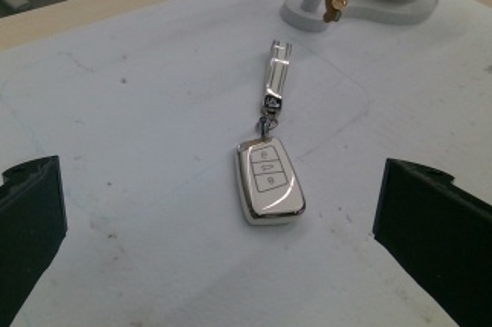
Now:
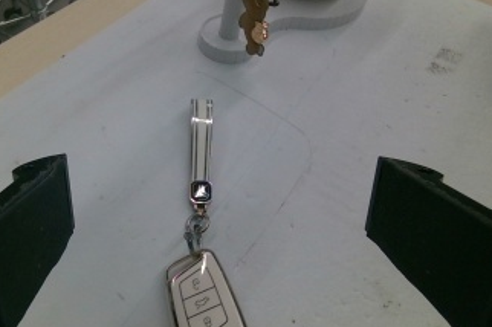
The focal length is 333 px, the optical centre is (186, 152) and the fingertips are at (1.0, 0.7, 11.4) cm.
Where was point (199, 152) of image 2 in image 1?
[275, 80]
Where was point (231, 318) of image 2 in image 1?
[290, 182]
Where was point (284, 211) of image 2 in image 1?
[341, 135]
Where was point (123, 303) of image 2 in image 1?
[198, 162]
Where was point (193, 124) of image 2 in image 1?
[272, 62]
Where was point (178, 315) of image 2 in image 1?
[245, 172]
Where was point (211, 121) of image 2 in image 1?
[288, 62]
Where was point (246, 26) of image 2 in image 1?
out of view
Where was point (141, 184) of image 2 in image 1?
[222, 91]
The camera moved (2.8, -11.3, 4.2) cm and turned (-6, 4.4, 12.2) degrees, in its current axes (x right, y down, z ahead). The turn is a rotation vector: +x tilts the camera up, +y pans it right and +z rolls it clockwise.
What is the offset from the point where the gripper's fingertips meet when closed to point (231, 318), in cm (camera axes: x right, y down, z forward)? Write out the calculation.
Match in image 1: (290, 182)
Lens distortion: small
Corrected for the turn = (290, 182) rotated by (6, -4.4, -12.2) degrees = (263, 128)
Shift in y = 128 - 318 = -190 px
Pixels from centre = 128 - 152 = -24 px
Depth = (focal length * move down - pixels from centre * move ahead) / shift = (333 * (-11.3) - (-24) * 4.2) / (-190) = (-3762.9 - (-100.8)) / (-190) = -3662.1 / (-190) = 19.3 cm
Right of the camera = (x - centre x) * depth / focal length = (231 - 186) * 19.3 / 333 = 2.6 cm
Down from the camera = (y - centre y) * depth / focal length = (318 - 152) * 19.3 / 333 = 9.6 cm
Offset = (right, down, depth) - fingertips = (2.6, 9.6, 19.3) - (1.0, 0.7, 11.4) = (1.6, 8.9, 7.9) cm
Is that point where the fingertips would close? no
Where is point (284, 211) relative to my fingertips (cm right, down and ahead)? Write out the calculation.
Match in image 1: (341, 135)
Lens distortion: small
Corrected for the turn = (341, 135) rotated by (6, -4.4, -12.2) degrees = (303, 72)
Shift in y = 72 - 211 = -139 px
Pixels from centre = 72 - 152 = -80 px
Depth = (focal length * move down - pixels from centre * move ahead) / shift = (333 * (-11.3) - (-80) * 4.2) / (-139) = (-3762.9 - (-336)) / (-139) = -3426.9 / (-139) = 24.7 cm
Right of the camera = (x - centre x) * depth / focal length = (284 - 186) * 24.7 / 333 = 7.3 cm
Down from the camera = (y - centre y) * depth / focal length = (211 - 152) * 24.7 / 333 = 4.4 cm
Offset = (right, down, depth) - fingertips = (7.3, 4.4, 24.7) - (1.0, 0.7, 11.4) = (6.3, 3.7, 13.3) cm
Is that point where the fingertips would close? no
